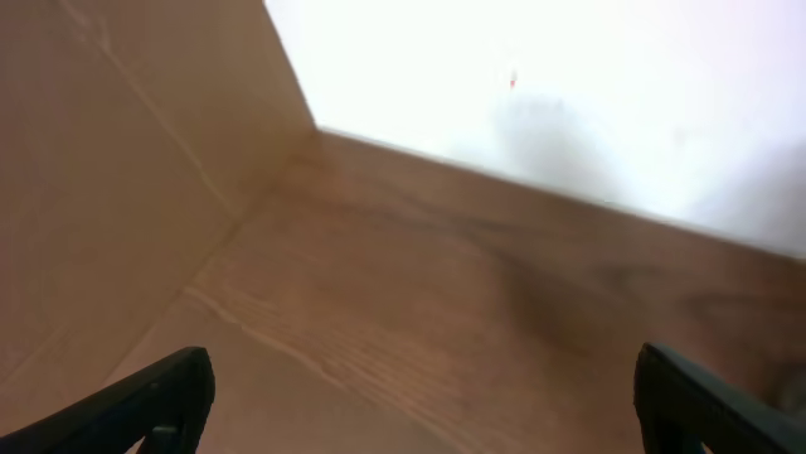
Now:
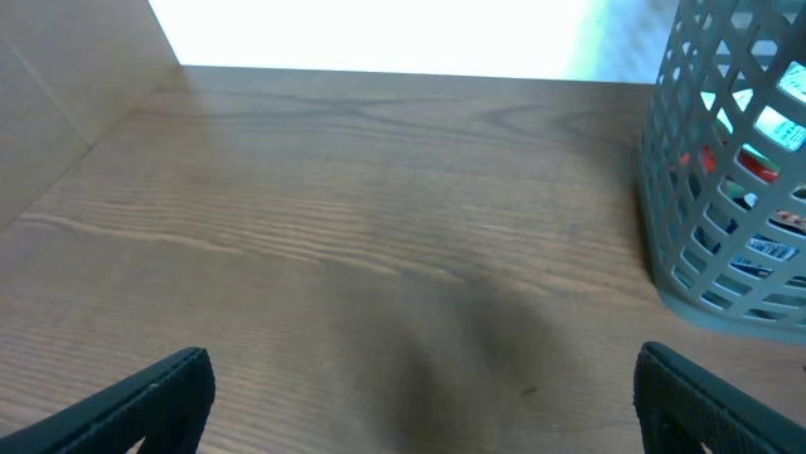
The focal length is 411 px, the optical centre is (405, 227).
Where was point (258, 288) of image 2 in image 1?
[356, 435]
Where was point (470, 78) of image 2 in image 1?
[601, 210]
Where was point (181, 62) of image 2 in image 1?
[317, 125]
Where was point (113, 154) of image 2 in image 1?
[255, 235]
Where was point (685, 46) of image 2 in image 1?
out of view
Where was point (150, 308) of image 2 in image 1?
[269, 426]
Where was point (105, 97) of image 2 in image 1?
[253, 178]
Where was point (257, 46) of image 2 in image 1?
[389, 132]
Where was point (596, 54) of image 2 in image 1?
[762, 225]
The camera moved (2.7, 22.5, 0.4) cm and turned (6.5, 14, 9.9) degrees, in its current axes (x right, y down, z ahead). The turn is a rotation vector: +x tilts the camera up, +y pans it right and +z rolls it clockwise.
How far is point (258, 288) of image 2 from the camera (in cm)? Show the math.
Match in image 1: (356, 435)
Lens distortion: small
With the camera's turn undone = (356, 435) rotated by (-6.5, -14, -9.9) degrees = (289, 526)
Parallax in y = 526 − 288 = 238 px
Pixels from centre = 526 − 227 = 299 px
Depth = (focal length × move down − pixels from centre × move ahead) ÷ parallax = (411 × 22.5 − 299 × 0.4) ÷ 238 = (9247.5 − 119.6) ÷ 238 = 9127.9 ÷ 238 = 38.4 cm
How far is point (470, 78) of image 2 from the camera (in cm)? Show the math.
Match in image 1: (601, 210)
Lens distortion: small
With the camera's turn undone = (601, 210) rotated by (-6.5, -14, -9.9) degrees = (487, 234)
Parallax in y = 234 − 78 = 156 px
Pixels from centre = 234 − 227 = 7 px
Depth = (focal length × move down − pixels from centre × move ahead) ÷ parallax = (411 × 22.5 − 7 × 0.4) ÷ 156 = (9247.5 − 2.8) ÷ 156 = 9244.7 ÷ 156 = 59.3 cm
